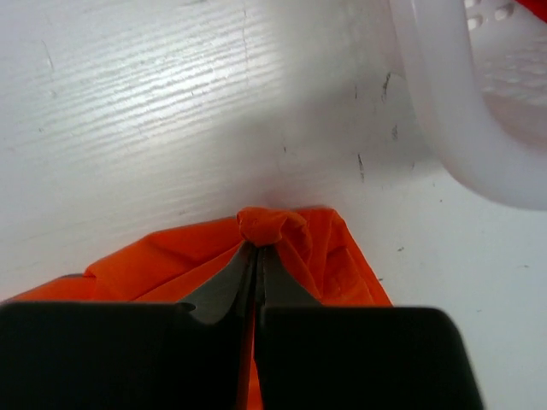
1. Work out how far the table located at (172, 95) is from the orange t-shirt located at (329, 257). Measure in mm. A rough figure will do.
The orange t-shirt located at (329, 257) lies at a distance from the table located at (172, 95) of about 115 mm.
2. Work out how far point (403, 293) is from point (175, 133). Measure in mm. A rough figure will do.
Point (175, 133) lies at a distance from point (403, 293) of about 159 mm.
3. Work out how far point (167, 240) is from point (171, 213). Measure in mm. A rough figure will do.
Point (171, 213) lies at a distance from point (167, 240) of about 14 mm.
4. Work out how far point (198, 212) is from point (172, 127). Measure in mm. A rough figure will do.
Point (172, 127) lies at a distance from point (198, 212) of about 44 mm.
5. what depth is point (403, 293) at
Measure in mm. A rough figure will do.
Relative to the camera, point (403, 293) sits at a depth of 202 mm.
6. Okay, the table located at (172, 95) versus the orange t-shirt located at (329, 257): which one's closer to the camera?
Between the table located at (172, 95) and the orange t-shirt located at (329, 257), the one that comes first in depth is the table.
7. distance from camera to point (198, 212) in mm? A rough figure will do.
The picture puts point (198, 212) at a depth of 174 mm.
